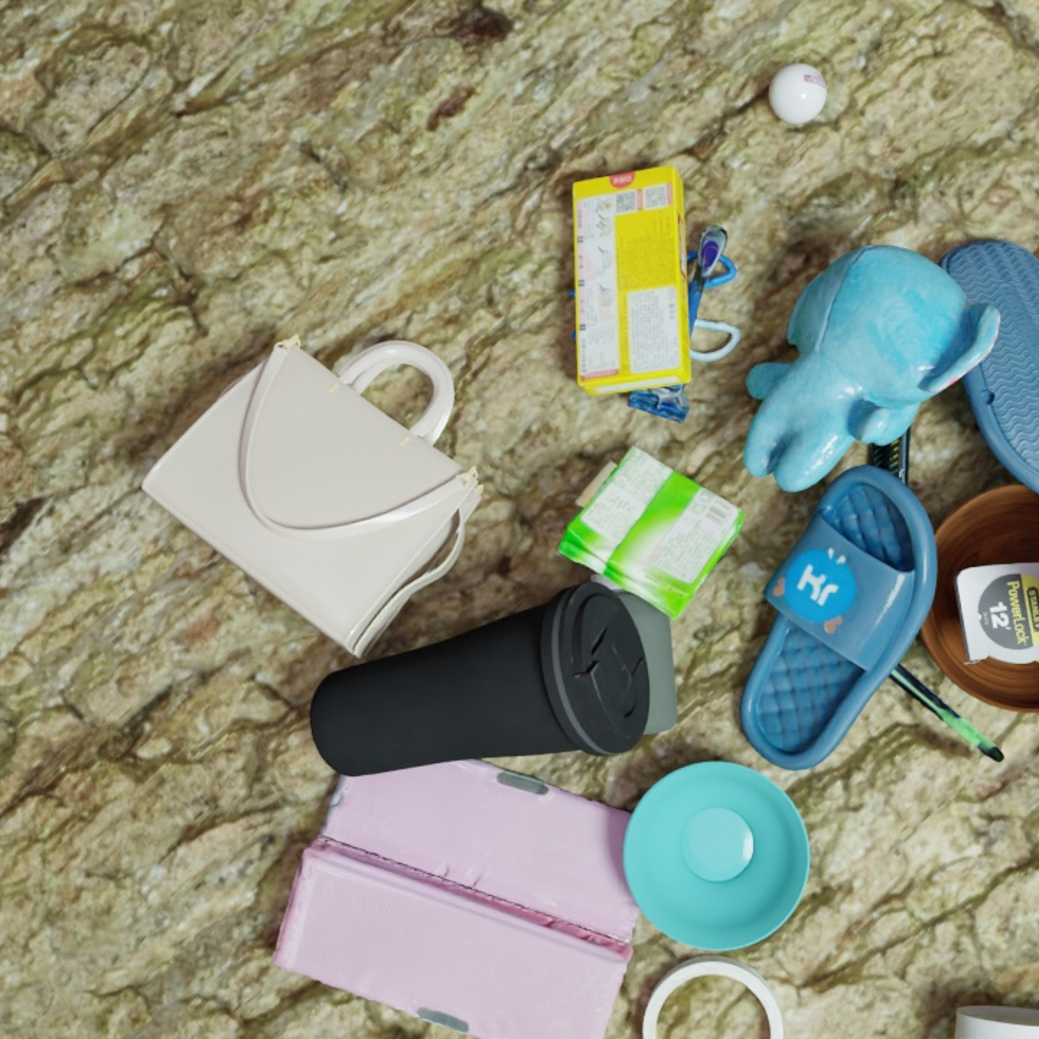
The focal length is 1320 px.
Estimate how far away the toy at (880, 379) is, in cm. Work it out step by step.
Opposite edges: (744, 467), (953, 279)
Real size across the line of sight ≈ 18.3 cm
Size in pixels = sqrt((953 - 744)^2 + (467 - 279)^2) = 281 px
Depth = focal length * real size / size in pixels = 1320 * 18.3 / 281 = 86.0 cm
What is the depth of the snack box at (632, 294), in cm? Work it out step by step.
Opposite edges: (623, 172), (633, 390)
Real size across the line of sight ≈ 15.0 cm
Size in pixels = sqrt((633 - 623)^2 + (390 - 172)^2) = 218 px
Depth = focal length * real size / size in pixels = 1320 * 15.0 / 218 = 90.8 cm
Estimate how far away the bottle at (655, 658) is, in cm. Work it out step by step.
Opposite edges: (601, 575), (656, 735)
Real size across the line of sight ≈ 11.4 cm
Size in pixels = sqrt((656 - 601)^2 + (735 - 575)^2) = 169 px
Depth = focal length * real size / size in pixels = 1320 * 11.4 / 169 = 89.0 cm
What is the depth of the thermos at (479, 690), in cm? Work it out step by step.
Opposite edges: (310, 701), (648, 673)
Real size across the line of sight ≈ 21.7 cm
Size in pixels = sqrt((648 - 310)^2 + (701 - 673)^2) = 339 px
Depth = focal length * real size / size in pixels = 1320 * 21.7 / 339 = 84.5 cm
